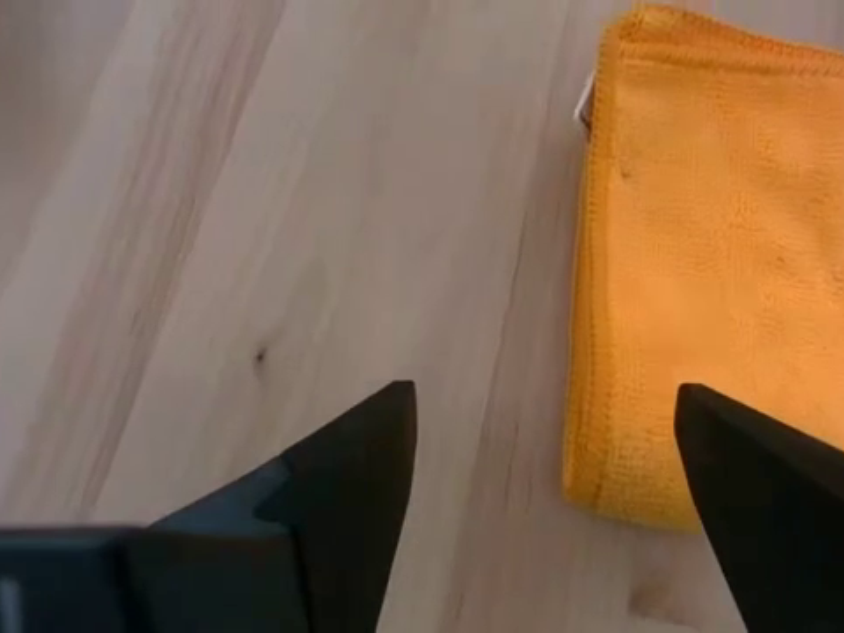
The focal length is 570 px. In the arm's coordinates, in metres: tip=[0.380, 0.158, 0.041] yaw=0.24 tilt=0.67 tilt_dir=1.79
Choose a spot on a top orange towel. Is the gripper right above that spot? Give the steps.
Top orange towel: pixel (823, 271)
Going straight down, the gripper lands at: (542, 440)
Error right in the image ~ 0.079 m
Error up in the image ~ 0.046 m
Image right, in the arm's axes = (cos(yaw), sin(yaw)) = (cos(0.24), sin(0.24)) = (0.971, 0.238)
Image up, in the arm's axes = (-sin(yaw), cos(yaw)) = (-0.238, 0.971)
Move = error right * image right + error up * image up = 0.079 * (0.971, 0.238) + 0.046 * (-0.238, 0.971) = (0.066, 0.063) m
New position = tip + move = (0.380, 0.158) + (0.066, 0.063) = (0.446, 0.221) m
Length of the move = sqrt(0.066**2 + 0.063**2) = 0.091 m
Lined up (within 0.02 m)? 0.091 >= 0.02, so no
